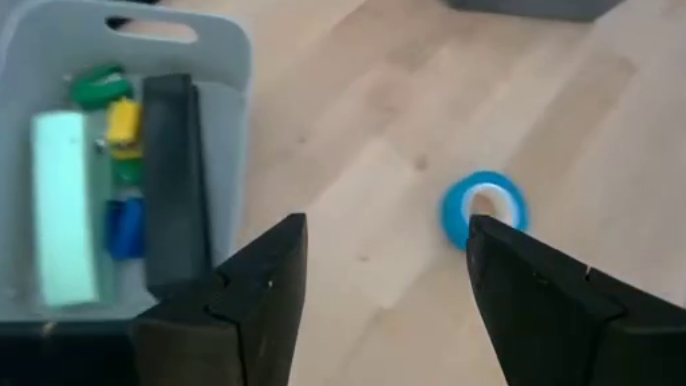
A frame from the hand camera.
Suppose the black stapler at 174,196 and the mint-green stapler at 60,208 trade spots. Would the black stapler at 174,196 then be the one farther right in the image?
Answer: no
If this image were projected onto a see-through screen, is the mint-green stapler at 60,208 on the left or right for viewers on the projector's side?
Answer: left
